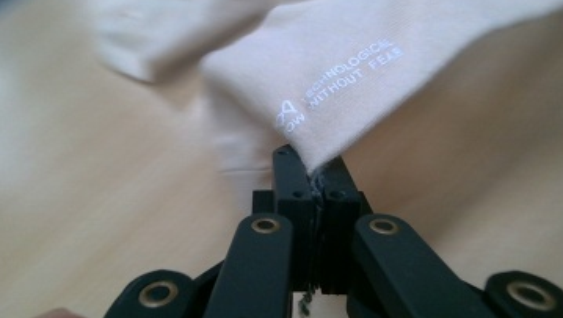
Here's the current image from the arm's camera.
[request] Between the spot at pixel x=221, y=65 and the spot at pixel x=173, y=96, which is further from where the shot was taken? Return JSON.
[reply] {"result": "spot at pixel x=173, y=96"}
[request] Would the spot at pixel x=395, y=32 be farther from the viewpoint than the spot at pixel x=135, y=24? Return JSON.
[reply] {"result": false}
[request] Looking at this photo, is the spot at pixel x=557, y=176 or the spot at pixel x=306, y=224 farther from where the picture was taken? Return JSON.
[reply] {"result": "spot at pixel x=557, y=176"}
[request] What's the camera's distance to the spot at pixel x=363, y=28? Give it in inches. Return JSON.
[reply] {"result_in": 4.2}
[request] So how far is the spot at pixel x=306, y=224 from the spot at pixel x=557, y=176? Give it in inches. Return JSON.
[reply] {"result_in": 3.9}
